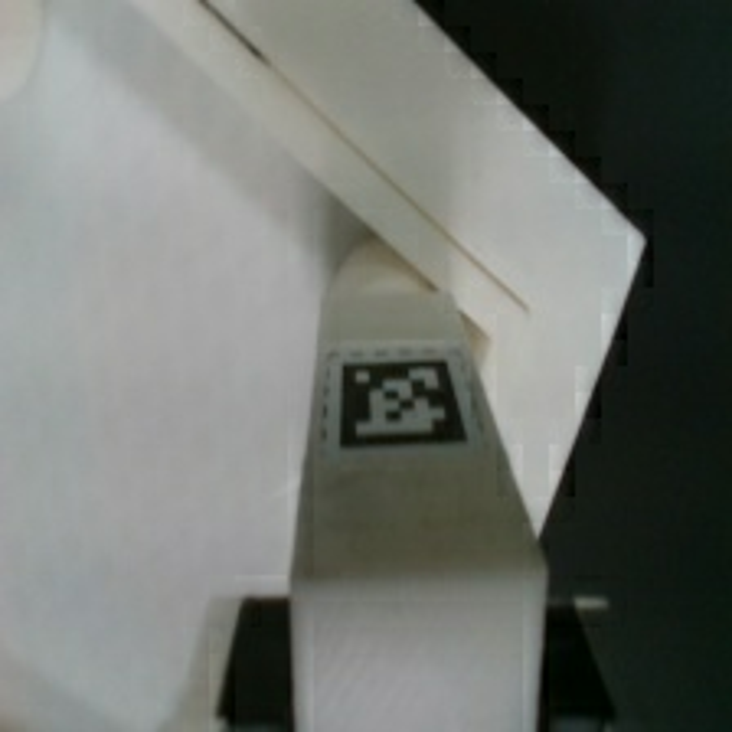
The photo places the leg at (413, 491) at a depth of 65 mm.
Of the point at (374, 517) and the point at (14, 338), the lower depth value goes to the point at (374, 517).
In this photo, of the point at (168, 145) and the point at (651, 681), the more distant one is the point at (651, 681).
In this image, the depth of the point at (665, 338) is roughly 153 mm.
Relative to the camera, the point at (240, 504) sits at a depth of 157 mm.
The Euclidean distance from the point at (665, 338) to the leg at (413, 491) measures 121 mm.
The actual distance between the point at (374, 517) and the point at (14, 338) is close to 131 mm.
